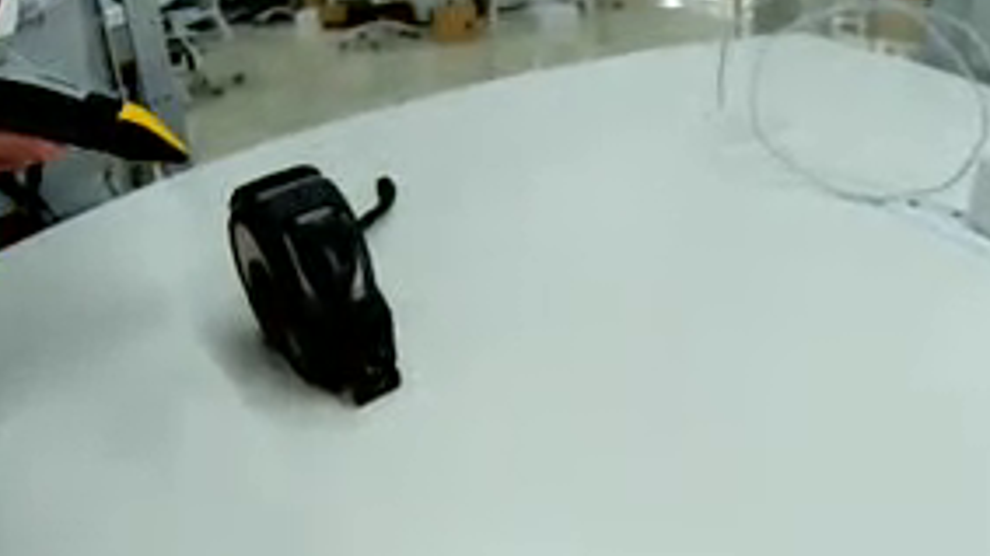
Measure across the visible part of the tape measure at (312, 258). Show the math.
Real span ~ 9.7 cm
Edge pixels: (309, 165), (317, 385)
Apparent span = sqrt((317 - 309)**2 + (385 - 165)**2) = 220 px
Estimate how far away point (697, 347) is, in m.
0.321
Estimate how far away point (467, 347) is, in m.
0.334
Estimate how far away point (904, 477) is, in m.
0.245
